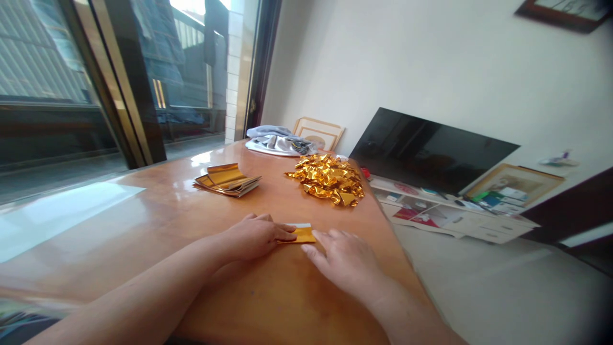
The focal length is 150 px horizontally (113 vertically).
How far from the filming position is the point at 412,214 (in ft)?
5.917

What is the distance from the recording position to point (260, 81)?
1.157 metres

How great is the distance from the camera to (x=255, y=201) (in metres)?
0.452

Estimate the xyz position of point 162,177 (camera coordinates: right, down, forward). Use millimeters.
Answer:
(-438, 2, 460)

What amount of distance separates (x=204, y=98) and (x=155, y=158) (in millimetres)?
3651

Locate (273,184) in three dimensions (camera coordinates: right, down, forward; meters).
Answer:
(-0.132, 0.038, 0.586)

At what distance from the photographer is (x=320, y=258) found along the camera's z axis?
0.259 meters

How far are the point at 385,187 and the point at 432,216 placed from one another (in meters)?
0.896

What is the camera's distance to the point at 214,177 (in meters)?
0.465

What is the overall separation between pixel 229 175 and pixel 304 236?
0.337m

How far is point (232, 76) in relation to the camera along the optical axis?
1.184 m

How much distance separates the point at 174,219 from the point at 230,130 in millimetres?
1386

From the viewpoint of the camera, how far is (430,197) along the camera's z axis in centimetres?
155.8

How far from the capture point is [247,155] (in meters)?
1.543

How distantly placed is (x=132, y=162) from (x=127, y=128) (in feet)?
0.690

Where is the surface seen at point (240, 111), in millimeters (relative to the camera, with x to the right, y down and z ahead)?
(-658, -850, 1498)

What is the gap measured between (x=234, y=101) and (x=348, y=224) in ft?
4.986

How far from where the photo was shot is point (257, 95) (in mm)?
1207
